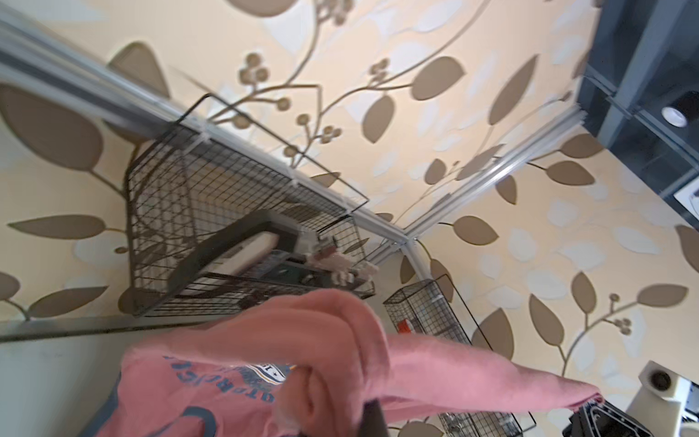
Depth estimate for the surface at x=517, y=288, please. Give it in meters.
0.745 meters
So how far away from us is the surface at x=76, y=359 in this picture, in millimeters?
474 millimeters
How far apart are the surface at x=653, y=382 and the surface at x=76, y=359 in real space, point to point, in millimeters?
803 millimeters
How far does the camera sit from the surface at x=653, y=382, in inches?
15.4 inches
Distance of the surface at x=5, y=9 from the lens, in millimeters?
222 millimeters
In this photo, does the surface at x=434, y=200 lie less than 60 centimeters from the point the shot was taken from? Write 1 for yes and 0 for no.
0
